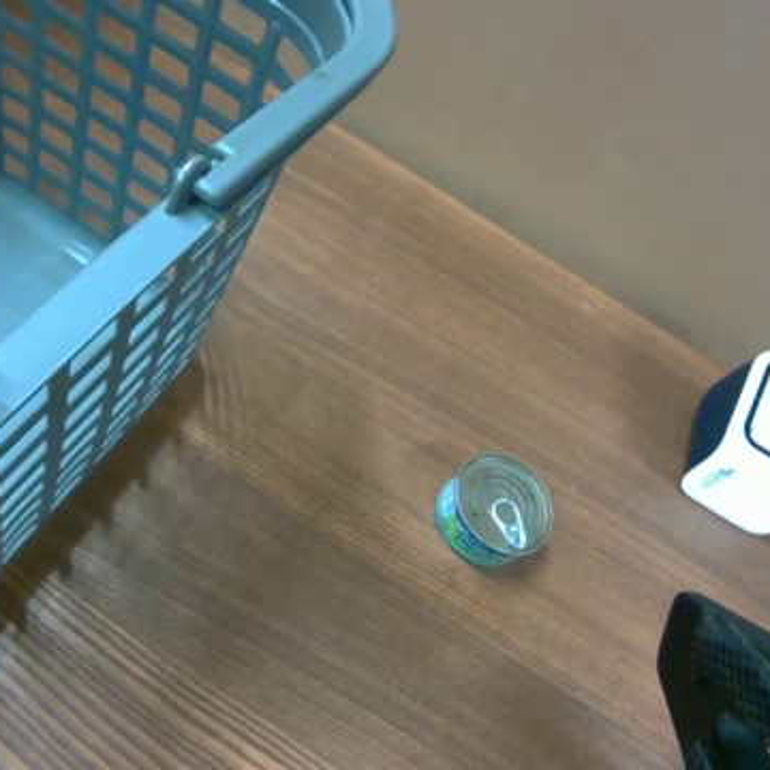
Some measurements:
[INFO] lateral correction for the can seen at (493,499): Right
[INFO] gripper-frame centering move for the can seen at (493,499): Right: 0.124 m and down: 0.211 m
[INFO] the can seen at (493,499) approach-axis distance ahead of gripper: 0.329 m
